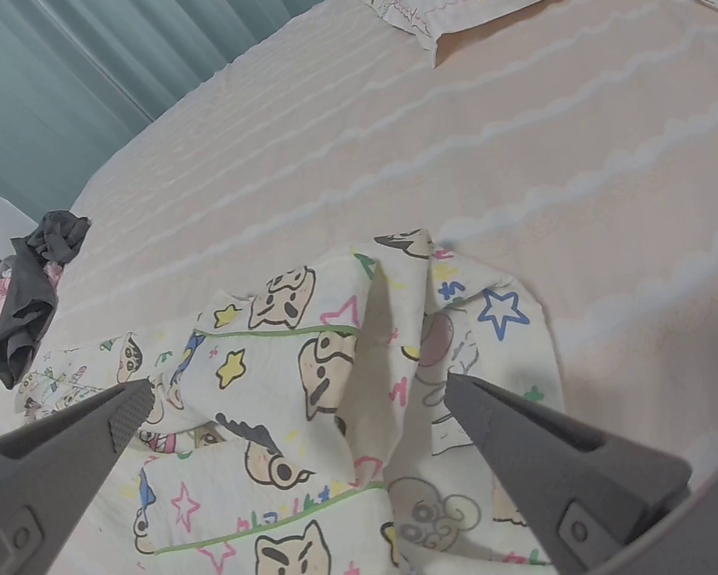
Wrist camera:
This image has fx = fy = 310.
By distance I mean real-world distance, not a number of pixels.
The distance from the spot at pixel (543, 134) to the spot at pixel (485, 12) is 19 centimetres.
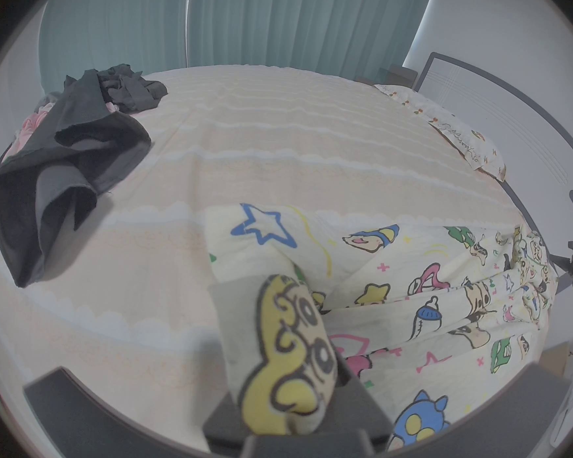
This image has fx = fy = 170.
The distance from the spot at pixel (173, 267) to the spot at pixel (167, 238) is 2 centimetres.
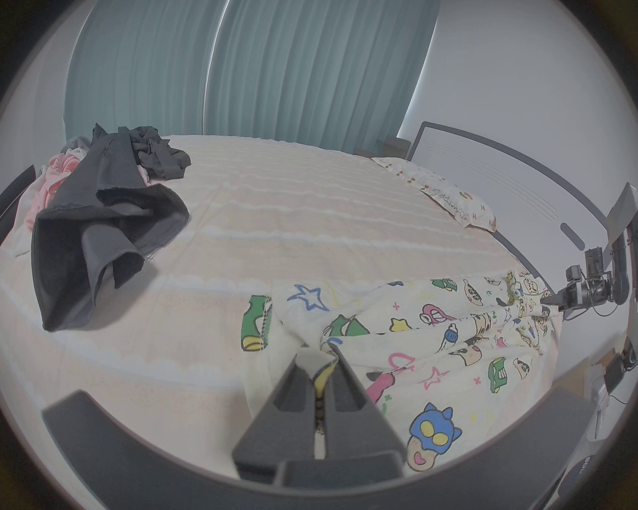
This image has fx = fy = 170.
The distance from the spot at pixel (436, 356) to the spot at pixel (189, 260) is 24 centimetres.
